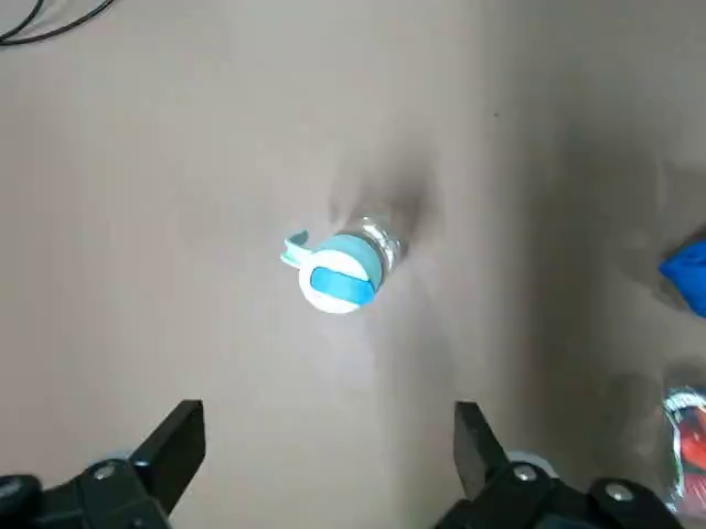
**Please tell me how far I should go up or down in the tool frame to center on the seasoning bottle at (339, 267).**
up by 2.8 cm

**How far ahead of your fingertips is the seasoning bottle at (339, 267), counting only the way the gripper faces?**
20.1 cm

